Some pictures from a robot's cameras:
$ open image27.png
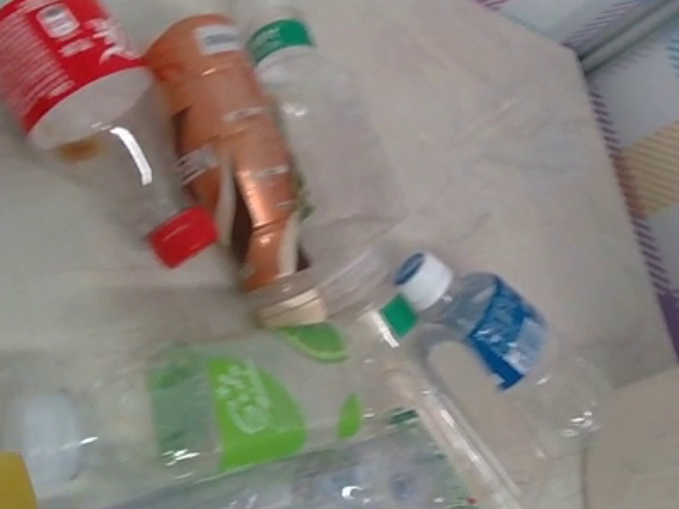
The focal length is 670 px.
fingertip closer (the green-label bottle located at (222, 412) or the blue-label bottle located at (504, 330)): green-label bottle
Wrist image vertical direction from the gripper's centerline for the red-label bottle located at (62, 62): up
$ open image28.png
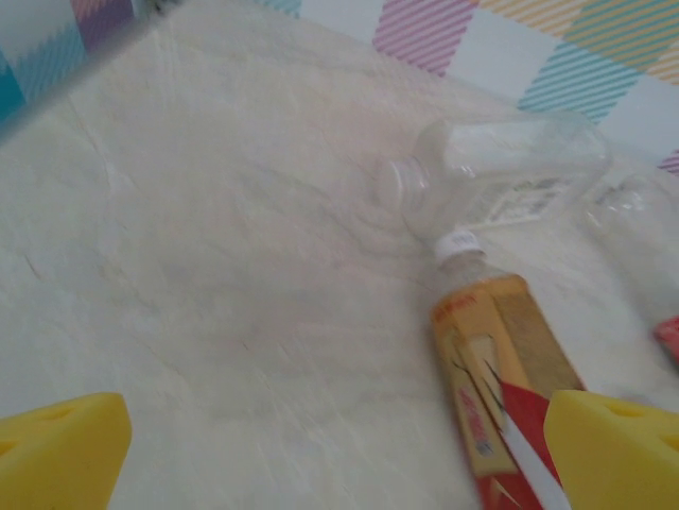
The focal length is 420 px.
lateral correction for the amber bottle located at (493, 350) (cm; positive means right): +9
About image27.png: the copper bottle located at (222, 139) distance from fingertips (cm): 25
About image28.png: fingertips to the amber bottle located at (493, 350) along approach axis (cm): 11
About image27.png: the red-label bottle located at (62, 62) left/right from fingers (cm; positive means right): -12
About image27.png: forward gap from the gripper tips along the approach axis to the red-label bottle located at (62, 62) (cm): 21
